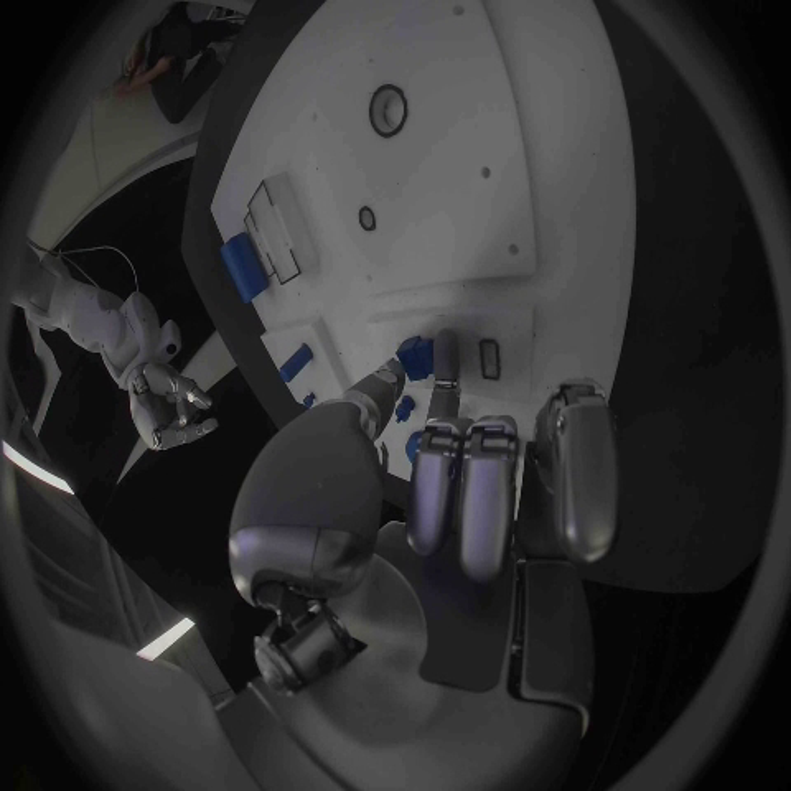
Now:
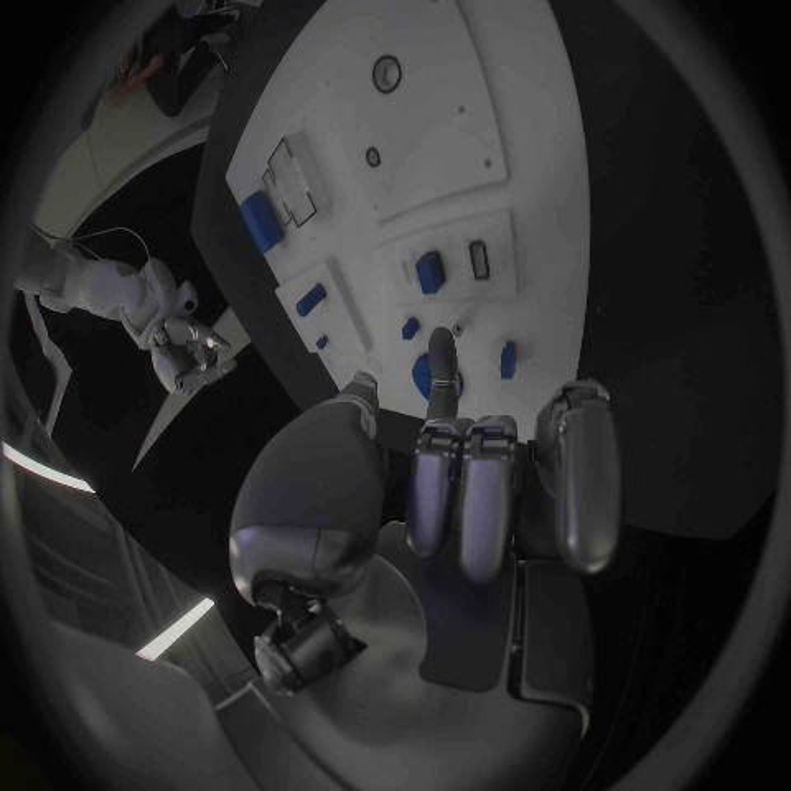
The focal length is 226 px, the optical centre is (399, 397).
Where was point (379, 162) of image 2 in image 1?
[374, 226]
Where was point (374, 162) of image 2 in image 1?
[369, 225]
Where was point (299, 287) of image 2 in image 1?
[285, 342]
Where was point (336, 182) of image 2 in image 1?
[325, 238]
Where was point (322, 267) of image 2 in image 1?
[309, 329]
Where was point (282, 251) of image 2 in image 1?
[268, 299]
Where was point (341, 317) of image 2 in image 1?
[330, 381]
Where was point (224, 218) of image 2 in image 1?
[212, 250]
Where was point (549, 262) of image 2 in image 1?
[570, 368]
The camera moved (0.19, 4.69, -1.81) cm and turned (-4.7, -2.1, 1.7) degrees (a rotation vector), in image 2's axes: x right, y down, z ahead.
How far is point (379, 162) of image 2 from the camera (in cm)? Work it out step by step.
In image 1: (374, 226)
Lens distortion: too large to triangulate
Depth by eye ≈ 12.7 cm
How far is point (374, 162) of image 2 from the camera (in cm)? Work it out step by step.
In image 1: (369, 225)
Lens distortion: too large to triangulate
Depth by eye ≈ 12.9 cm
